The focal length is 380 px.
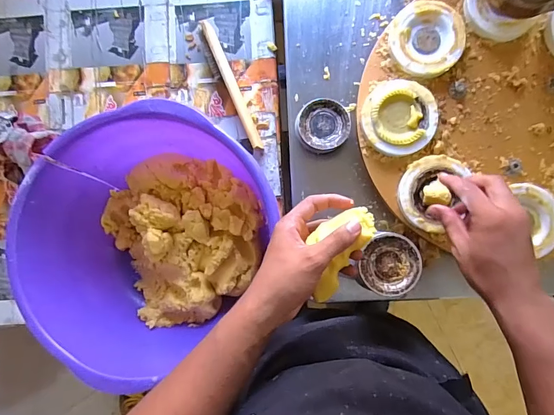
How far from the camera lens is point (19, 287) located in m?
0.496

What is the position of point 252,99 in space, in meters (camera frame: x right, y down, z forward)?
(-0.041, -0.182, 0.651)

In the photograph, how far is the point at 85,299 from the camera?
0.568 meters

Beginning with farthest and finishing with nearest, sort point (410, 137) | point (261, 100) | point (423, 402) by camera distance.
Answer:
point (261, 100)
point (410, 137)
point (423, 402)

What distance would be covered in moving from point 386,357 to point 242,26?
22.39 inches

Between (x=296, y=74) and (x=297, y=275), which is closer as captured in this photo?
(x=297, y=275)

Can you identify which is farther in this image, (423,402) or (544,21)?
(544,21)

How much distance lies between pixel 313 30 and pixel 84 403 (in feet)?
3.679

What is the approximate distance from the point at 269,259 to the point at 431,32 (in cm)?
38.5

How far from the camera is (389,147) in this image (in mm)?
500

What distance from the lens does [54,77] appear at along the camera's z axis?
2.223 feet

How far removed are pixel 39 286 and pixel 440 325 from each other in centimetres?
121.6

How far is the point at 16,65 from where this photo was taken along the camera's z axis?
683 mm

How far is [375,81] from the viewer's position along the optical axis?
0.524 metres

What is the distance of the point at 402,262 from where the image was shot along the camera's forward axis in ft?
1.490

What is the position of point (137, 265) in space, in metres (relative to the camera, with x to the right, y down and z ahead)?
(-0.233, 0.099, 0.640)

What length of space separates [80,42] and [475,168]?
0.674 m

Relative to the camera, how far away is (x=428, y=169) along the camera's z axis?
1.629 ft

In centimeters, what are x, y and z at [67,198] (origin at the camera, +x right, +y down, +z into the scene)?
(-31.1, -1.2, 57.5)

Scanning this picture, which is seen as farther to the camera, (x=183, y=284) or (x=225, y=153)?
(x=183, y=284)

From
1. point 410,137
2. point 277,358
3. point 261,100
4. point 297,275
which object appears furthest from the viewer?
point 261,100

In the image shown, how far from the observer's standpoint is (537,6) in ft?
1.473

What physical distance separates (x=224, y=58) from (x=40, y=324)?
18.92 inches
